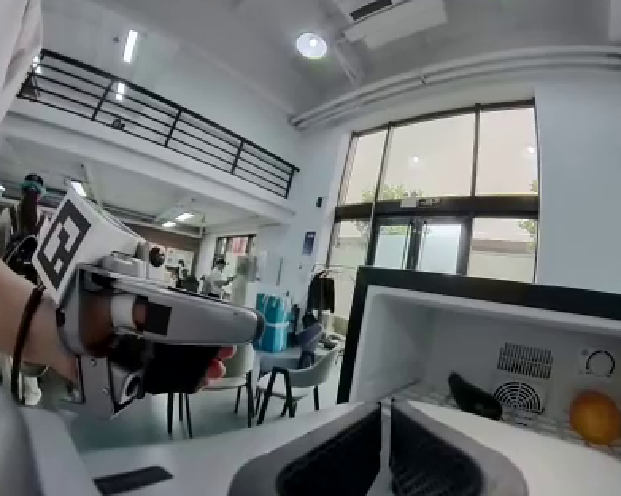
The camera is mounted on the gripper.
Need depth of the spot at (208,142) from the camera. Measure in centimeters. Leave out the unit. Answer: 406.4
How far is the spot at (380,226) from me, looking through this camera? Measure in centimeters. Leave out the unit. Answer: 380.6
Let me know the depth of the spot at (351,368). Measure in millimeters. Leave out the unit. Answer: 270
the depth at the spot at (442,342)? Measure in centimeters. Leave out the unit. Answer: 36.8
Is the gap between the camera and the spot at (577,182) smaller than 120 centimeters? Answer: no
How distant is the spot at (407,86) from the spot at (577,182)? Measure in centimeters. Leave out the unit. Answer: 289.1
